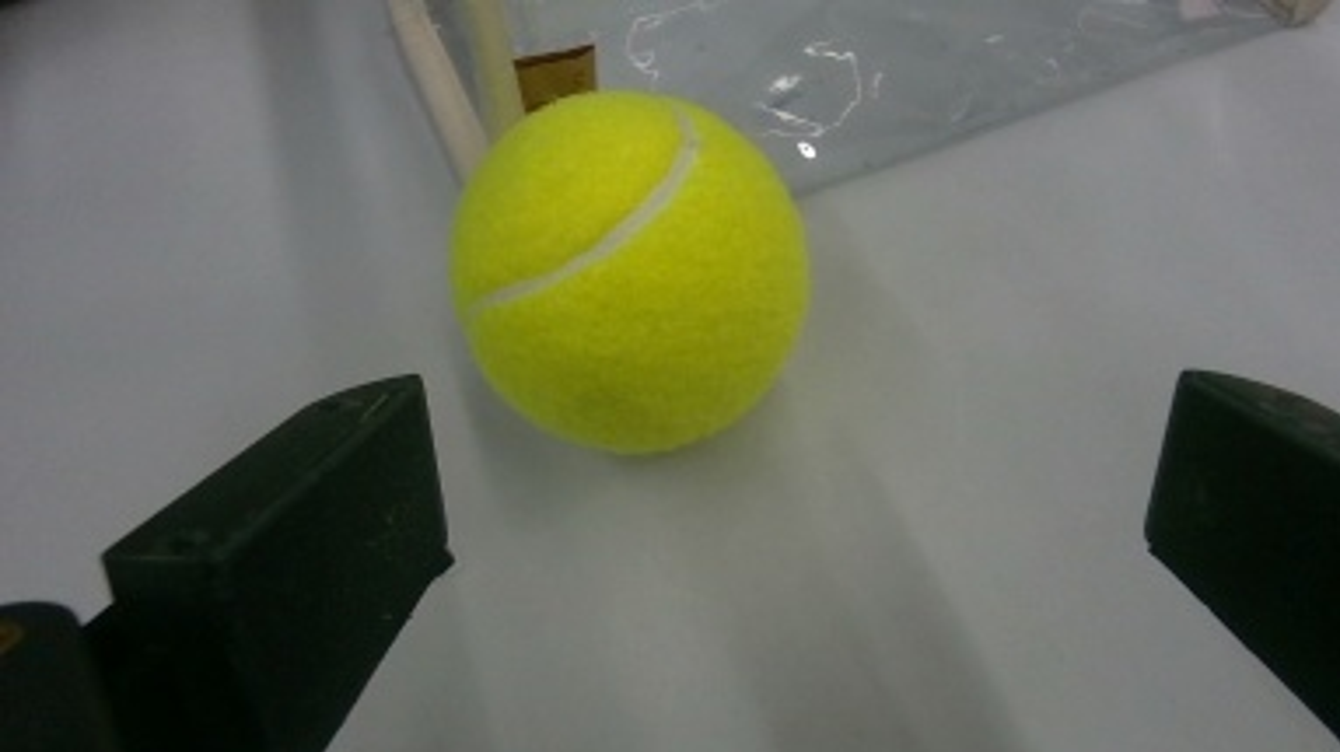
For the ball, the width is 0.060 m.
